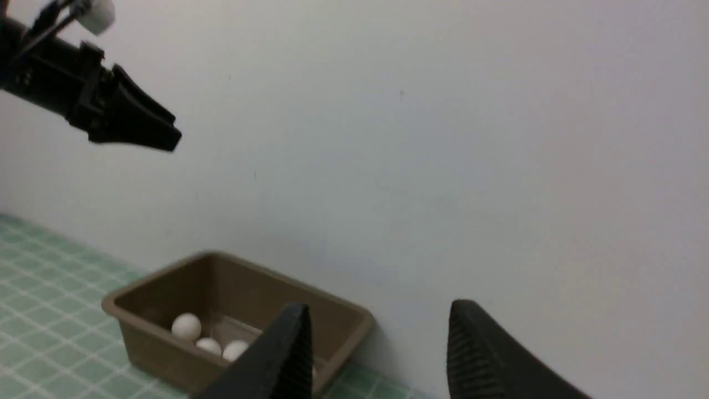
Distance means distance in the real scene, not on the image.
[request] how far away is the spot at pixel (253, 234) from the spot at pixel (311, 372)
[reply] Approx. 0.697 m
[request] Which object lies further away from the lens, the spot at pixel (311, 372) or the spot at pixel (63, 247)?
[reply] The spot at pixel (63, 247)
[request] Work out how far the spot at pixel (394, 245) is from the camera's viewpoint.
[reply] Approx. 0.705 m
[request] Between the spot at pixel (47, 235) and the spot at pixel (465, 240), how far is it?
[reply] Approx. 0.781 m
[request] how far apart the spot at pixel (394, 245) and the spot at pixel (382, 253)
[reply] Approx. 0.022 m
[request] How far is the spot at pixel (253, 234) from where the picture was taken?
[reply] Approx. 0.791 m
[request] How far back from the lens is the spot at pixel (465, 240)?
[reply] Approx. 0.664 m
